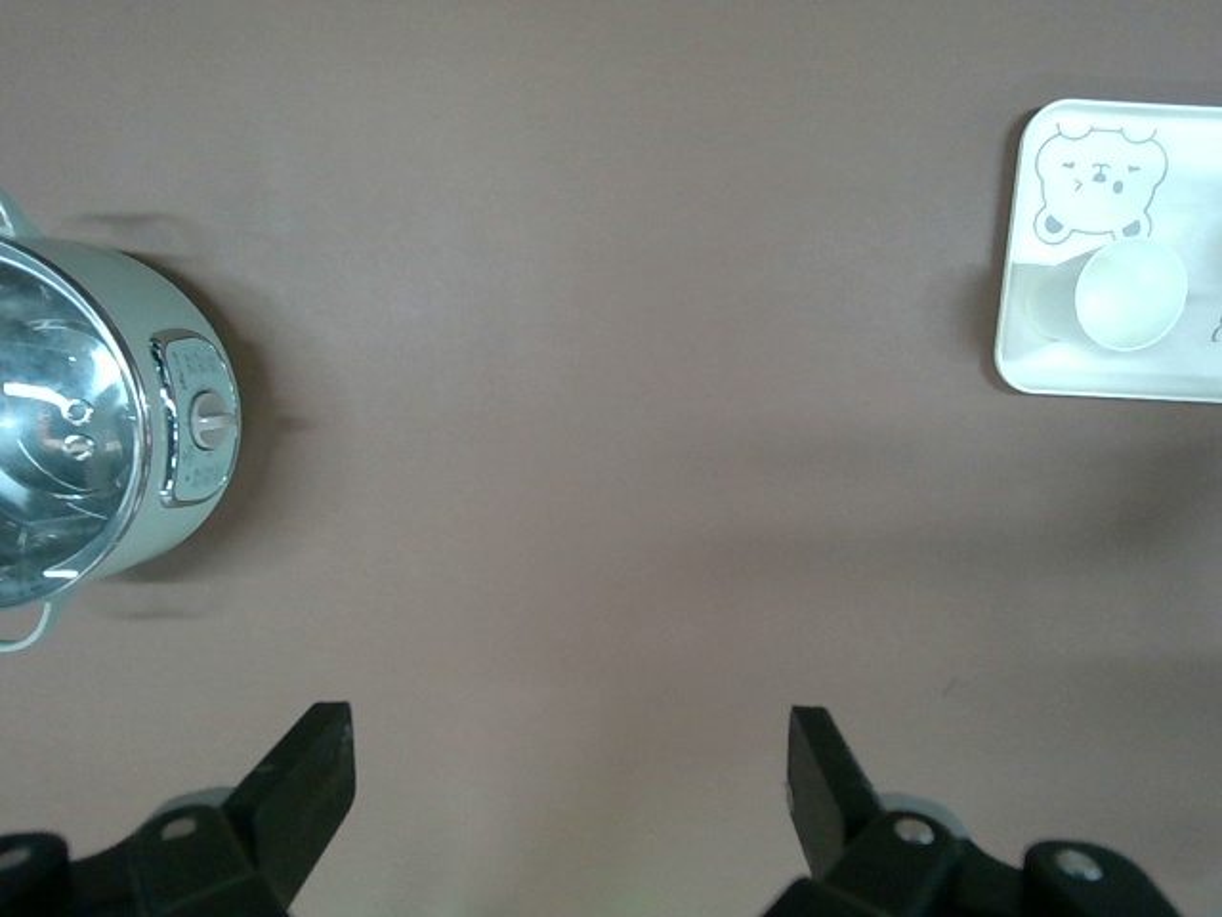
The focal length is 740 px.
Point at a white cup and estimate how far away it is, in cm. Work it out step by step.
Position in the image: (1117, 295)
Edges: (1107, 245), (1107, 348)
Apparent span = 348 - 245 = 103 px
True span ≈ 7.2 cm
Depth = focal length × true span / apparent span = 740 × 7.2 / 103 = 51.7 cm
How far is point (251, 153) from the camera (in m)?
0.562
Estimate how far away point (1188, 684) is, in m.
0.638
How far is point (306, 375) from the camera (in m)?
0.589
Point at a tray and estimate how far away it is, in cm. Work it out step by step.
Position in the image: (1110, 170)
Edges: (1107, 396), (1120, 102)
Apparent span = √((1120 - 1107)² + (396 - 102)²) = 294 px
True span ≈ 22.4 cm
Depth = focal length × true span / apparent span = 740 × 22.4 / 294 = 56.4 cm
